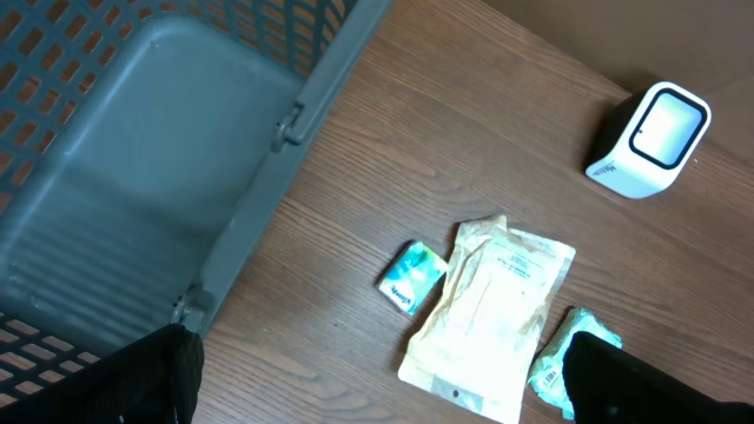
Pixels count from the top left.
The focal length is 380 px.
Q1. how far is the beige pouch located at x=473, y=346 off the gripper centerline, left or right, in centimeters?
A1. Close to 10.8 cm to the right.

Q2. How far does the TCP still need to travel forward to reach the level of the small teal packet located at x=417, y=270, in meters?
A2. 0.296 m ahead.

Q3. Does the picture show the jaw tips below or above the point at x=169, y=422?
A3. In the picture, the jaw tips are above the point at x=169, y=422.

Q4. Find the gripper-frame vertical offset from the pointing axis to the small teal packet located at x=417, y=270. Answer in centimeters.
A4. It's 18.0 cm down.

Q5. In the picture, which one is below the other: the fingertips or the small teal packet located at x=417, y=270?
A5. The fingertips appear below the small teal packet located at x=417, y=270 in the picture.

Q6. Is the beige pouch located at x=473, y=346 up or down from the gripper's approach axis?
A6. Go down.

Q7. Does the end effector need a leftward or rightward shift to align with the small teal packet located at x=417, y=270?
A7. Right, that's it.

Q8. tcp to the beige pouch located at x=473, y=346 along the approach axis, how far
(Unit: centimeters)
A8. 25.4 cm from the fingertips.

